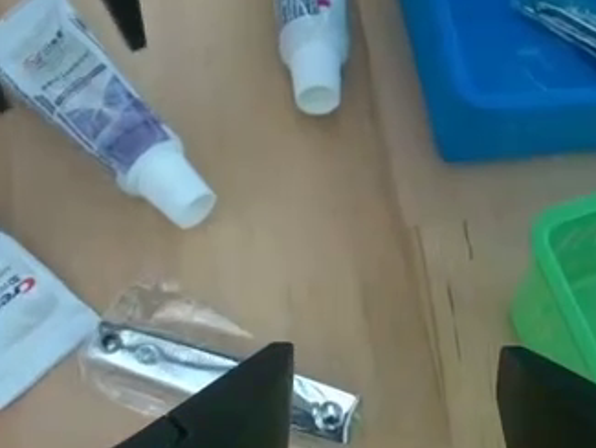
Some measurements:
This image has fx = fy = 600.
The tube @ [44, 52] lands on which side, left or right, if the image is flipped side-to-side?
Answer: right
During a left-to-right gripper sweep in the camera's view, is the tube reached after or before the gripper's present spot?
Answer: before
